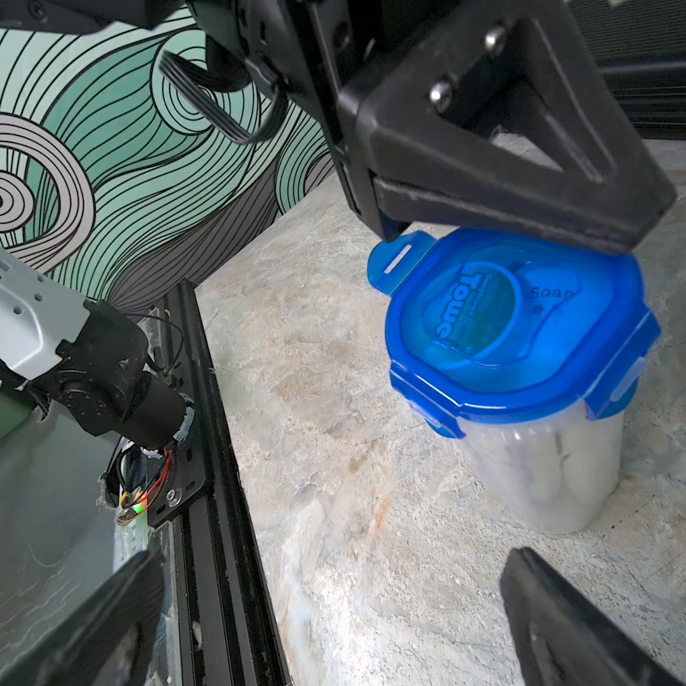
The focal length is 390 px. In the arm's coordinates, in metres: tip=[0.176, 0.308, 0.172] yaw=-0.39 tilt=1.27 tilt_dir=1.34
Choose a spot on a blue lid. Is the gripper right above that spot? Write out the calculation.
Blue lid: at (522, 327)
Spot straight below the gripper: (478, 671)
Gap right in the image ~ 0.065 m
Gap up in the image ~ 0.071 m
Image right, in the arm's axes = (cos(yaw), sin(yaw)) = (cos(-0.39), sin(-0.39)) = (0.925, -0.380)
Image up, in the arm's axes = (-sin(yaw), cos(yaw)) = (0.380, 0.925)
Move = gap right * image right + gap up * image up = 0.065 * (0.925, -0.380) + 0.071 * (0.380, 0.925) = (0.087, 0.041) m
Goal = tip + move = (0.176, 0.308) + (0.087, 0.041) = (0.263, 0.349) m
Distance to move = sqrt(0.087**2 + 0.041**2) = 0.096 m
Lined up (within 0.02 m)? 0.096 >= 0.02, so no
